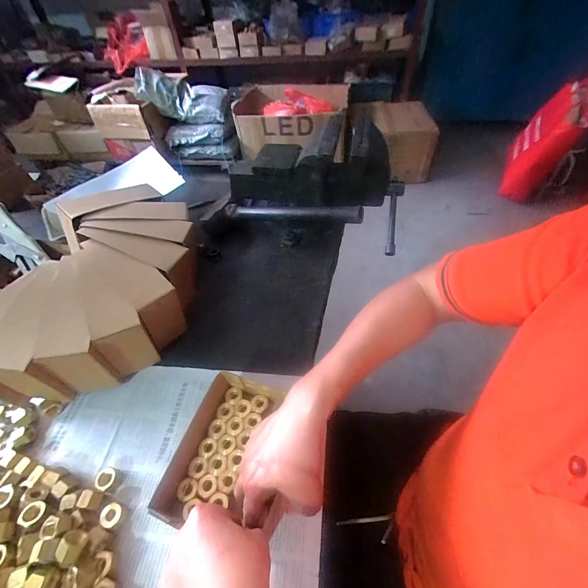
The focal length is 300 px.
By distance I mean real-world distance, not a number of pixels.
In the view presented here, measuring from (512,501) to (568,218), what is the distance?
225 millimetres

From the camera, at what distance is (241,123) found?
1572mm

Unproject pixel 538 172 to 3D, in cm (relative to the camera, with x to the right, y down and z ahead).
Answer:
(131.5, -65.3, 161.6)

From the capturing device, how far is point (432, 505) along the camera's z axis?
0.334 metres

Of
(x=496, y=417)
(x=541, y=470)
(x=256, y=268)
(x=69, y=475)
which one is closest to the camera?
(x=541, y=470)

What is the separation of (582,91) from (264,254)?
1931 millimetres

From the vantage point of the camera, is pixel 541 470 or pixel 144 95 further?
pixel 144 95

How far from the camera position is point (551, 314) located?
0.236m

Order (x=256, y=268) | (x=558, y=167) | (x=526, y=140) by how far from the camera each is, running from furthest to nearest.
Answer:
1. (x=526, y=140)
2. (x=558, y=167)
3. (x=256, y=268)

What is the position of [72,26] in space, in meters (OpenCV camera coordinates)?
(-1.177, -1.420, 1.592)

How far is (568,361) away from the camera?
0.207 m

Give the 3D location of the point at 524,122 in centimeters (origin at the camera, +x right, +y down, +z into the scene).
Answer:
(155.8, -116.1, 202.7)

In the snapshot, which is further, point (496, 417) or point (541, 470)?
point (496, 417)

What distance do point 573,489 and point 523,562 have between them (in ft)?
0.244

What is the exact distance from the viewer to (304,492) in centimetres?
26.7

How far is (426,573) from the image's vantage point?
34.8 cm

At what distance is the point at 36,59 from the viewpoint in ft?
5.034

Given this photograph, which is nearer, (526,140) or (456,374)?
(456,374)

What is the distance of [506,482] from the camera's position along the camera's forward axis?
22.4 cm

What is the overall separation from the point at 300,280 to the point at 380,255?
3.458 feet

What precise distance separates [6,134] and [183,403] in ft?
6.928

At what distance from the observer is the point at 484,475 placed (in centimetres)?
24.9

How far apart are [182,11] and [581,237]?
1.864 meters
